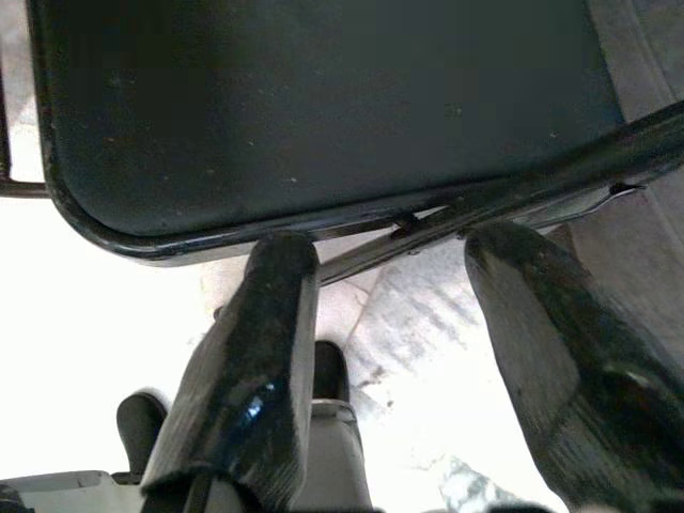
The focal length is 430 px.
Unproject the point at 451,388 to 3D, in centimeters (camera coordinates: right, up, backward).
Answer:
(16.6, -20.6, -67.0)

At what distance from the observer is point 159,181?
0.277m

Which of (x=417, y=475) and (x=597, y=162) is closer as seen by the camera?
(x=597, y=162)

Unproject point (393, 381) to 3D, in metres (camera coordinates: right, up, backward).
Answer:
(0.077, -0.194, -0.667)

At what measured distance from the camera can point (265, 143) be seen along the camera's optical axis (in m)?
0.286

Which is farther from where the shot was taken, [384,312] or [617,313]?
[384,312]

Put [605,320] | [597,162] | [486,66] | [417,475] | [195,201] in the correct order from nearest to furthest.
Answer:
[605,320], [597,162], [195,201], [486,66], [417,475]

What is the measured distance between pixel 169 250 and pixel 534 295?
0.252 m

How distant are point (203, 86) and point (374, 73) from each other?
0.116 m

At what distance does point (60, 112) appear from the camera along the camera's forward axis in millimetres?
278

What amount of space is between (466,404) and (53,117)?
24.70 inches

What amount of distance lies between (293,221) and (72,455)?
0.585 metres

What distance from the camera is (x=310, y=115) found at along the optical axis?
292 millimetres

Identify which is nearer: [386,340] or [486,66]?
[486,66]

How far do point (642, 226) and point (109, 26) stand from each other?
1.481ft

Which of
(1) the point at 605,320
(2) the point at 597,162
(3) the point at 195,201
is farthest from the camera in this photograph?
(3) the point at 195,201

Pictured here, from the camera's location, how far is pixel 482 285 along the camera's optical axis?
92 millimetres

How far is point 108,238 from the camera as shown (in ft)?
0.904

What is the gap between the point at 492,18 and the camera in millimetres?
321

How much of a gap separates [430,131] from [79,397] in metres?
0.634

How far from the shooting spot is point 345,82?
29.8 cm

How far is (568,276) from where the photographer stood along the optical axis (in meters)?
0.070

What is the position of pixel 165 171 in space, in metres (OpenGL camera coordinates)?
(-0.115, 0.053, -0.278)
